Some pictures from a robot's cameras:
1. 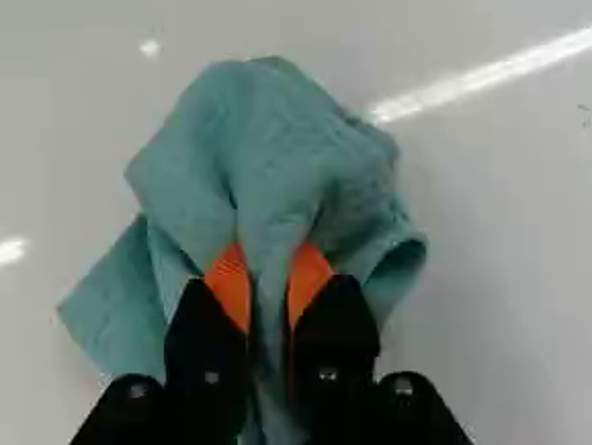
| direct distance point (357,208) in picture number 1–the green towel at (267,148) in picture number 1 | 1.4 inches |
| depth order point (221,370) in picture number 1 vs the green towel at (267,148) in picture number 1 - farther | the green towel at (267,148) in picture number 1 |
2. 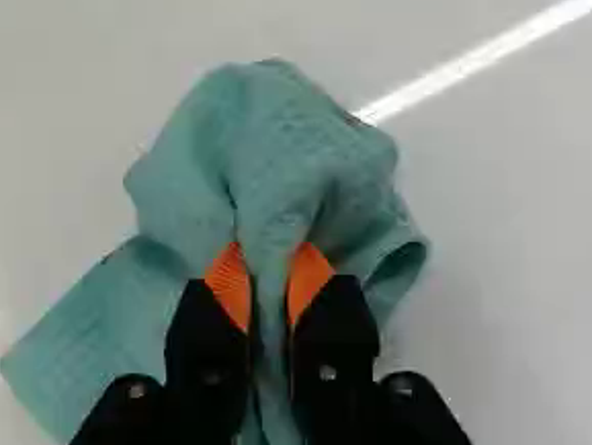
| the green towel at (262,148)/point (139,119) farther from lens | point (139,119) |
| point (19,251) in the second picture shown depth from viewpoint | 10.3 inches |
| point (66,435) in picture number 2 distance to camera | 8.6 inches |
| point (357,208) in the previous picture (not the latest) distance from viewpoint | 6.3 inches |
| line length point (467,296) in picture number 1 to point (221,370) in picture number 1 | 5.9 inches |
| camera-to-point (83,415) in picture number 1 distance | 9.2 inches |
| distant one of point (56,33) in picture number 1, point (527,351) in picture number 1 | point (56,33) in picture number 1 |
